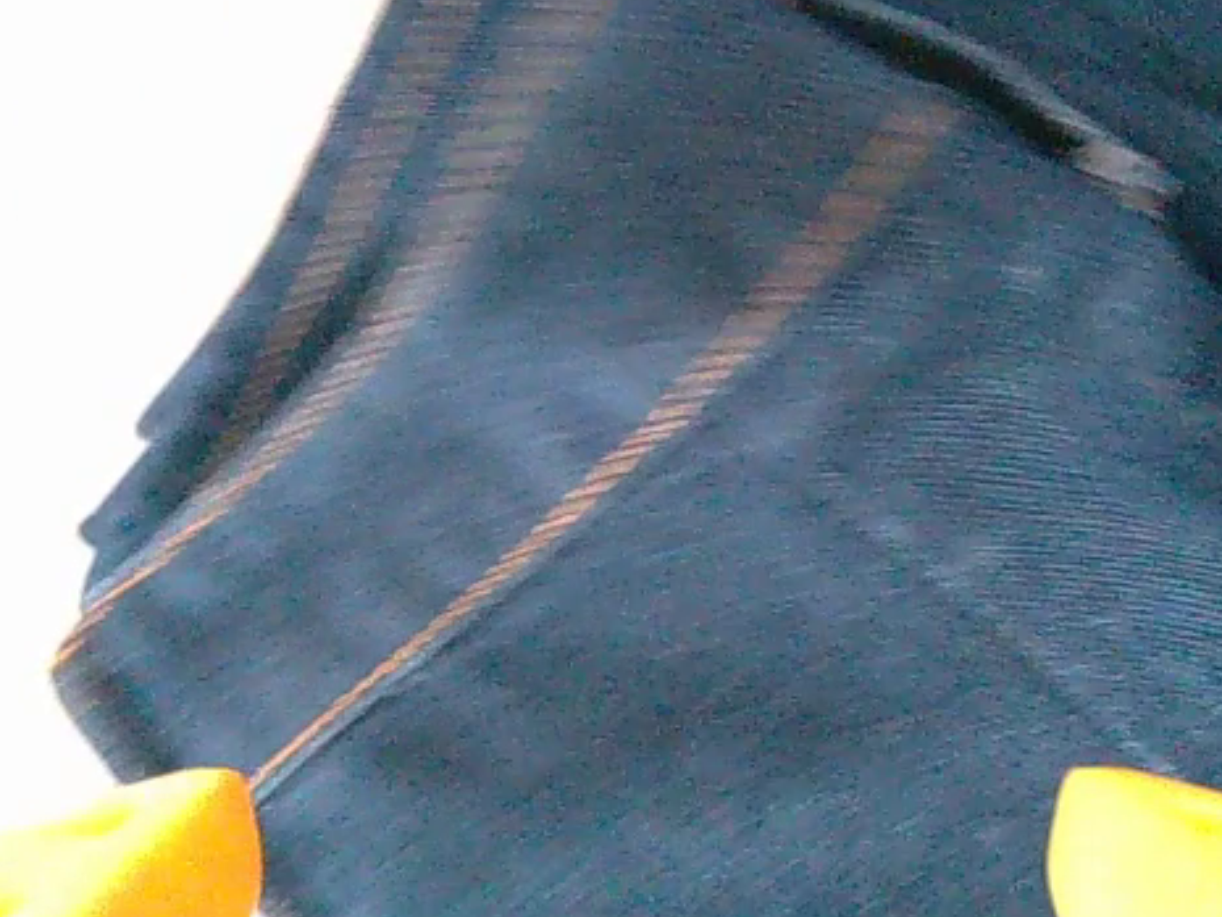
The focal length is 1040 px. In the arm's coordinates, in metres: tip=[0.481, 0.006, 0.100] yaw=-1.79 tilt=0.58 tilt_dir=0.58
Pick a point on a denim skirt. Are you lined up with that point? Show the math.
Denim skirt: at (860, 445)
Spot straight below the gripper: (864, 625)
Offset right in the image ≈ 0.000 m
Offset up in the image ≈ 0.030 m
Image right, in the arm's axes = (cos(yaw), sin(yaw)) = (cos(-1.79), sin(-1.79)) = (-0.217, -0.976)
Image up, in the arm's axes = (-sin(yaw), cos(yaw)) = (0.976, -0.217)
Move = offset right · image right + offset up · image up = 0.000 · (-0.217, -0.976) + 0.030 · (0.976, -0.217) = (0.029, -0.007) m
Target = tip + move = (0.481, 0.006) + (0.029, -0.007) = (0.510, -0.001) m
Distance to move = √(0.029² + (-0.007)²) = 0.030 m
Lined up (within 0.02 m)? 0.030 ≥ 0.02, so no
